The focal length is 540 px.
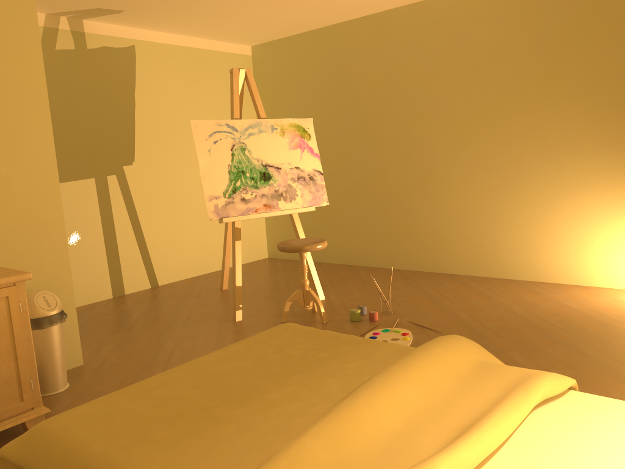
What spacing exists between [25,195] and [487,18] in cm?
362

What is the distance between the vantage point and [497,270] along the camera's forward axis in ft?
15.1

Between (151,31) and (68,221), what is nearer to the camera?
(68,221)

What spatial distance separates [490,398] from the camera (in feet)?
4.90

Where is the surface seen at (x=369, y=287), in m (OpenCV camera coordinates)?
(0.48, 0.45, 4.59)

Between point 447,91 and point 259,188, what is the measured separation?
190 cm

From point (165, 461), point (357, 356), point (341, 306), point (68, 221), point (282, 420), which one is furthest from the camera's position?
point (68, 221)

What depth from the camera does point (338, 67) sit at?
5.34 meters

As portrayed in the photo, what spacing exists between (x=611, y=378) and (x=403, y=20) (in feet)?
11.5

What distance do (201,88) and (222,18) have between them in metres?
0.91

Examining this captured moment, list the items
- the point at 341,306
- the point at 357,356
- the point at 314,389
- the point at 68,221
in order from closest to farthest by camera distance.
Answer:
the point at 314,389
the point at 357,356
the point at 341,306
the point at 68,221

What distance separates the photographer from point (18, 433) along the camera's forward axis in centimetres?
239

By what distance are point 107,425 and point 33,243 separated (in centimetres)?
182

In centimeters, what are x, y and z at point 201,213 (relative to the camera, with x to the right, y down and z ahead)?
(-115, -22, 559)

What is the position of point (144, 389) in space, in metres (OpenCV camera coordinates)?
(-0.53, 0.49, 1.71)

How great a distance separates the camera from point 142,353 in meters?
3.32

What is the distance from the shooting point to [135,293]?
16.3ft

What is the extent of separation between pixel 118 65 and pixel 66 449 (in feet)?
13.6

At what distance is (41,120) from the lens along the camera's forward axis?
117 inches

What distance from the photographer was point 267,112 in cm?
604

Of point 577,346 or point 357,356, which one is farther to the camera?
point 577,346

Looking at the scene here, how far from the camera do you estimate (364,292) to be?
4.43m

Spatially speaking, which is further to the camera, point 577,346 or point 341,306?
point 341,306
